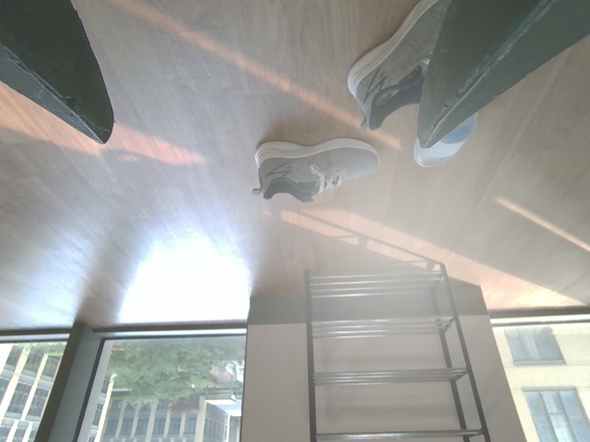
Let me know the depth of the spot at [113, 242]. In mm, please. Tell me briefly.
The spot at [113, 242] sits 1148 millimetres from the camera.
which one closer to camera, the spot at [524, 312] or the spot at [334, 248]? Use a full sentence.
Between the spot at [524, 312] and the spot at [334, 248], the lens is nearest to the spot at [334, 248].
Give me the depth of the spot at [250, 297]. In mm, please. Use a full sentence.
The spot at [250, 297] lies at roughly 1507 millimetres from the camera.
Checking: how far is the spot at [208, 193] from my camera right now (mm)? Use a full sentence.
The camera is separated from the spot at [208, 193] by 940 millimetres.
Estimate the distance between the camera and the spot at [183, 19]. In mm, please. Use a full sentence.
From the look of it, the spot at [183, 19] is 576 millimetres from the camera.
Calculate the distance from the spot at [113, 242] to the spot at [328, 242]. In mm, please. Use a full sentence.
Measured in 3D, the distance from the spot at [113, 242] to the spot at [328, 242] is 678 millimetres.
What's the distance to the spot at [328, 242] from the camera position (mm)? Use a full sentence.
From the viewpoint of this photo, the spot at [328, 242] is 1155 millimetres away.
